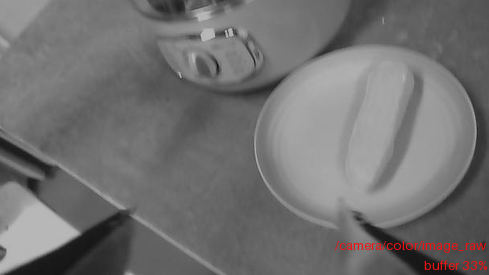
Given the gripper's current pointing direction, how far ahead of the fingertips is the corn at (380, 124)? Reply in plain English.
Measured along the approach axis, the fingertips are short of the corn at (380, 124) by 19.4 cm.
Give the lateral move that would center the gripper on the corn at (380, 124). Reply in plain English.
I need to move sideways to line up with the corn at (380, 124), and the move is 12.8 cm to the right.
